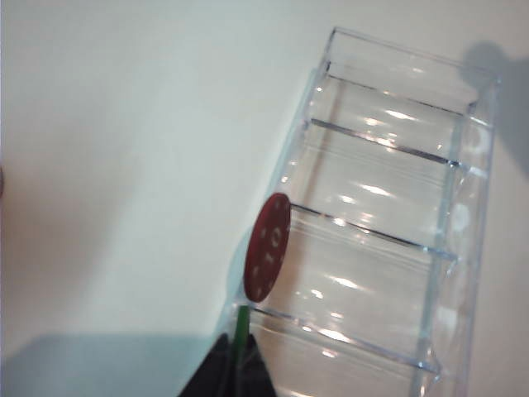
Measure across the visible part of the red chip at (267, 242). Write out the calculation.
True span ≈ 3.6 cm
Opposite edges: (253, 301), (280, 193)
Span in the image = √((280 − 253)² + (301 − 193)²) = 111 px
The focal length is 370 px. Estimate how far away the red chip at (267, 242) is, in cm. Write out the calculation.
Depth = focal length × true span ÷ span in the image = 370 × 3.6 ÷ 111 = 12.0 cm
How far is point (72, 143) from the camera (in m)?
0.166
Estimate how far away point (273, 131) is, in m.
0.173
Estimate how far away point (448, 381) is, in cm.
13.5
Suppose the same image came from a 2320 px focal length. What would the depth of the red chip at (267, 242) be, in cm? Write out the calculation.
Depth = focal length × true span ÷ span in the image = 2320 × 3.6 ÷ 111 = 75.2 cm
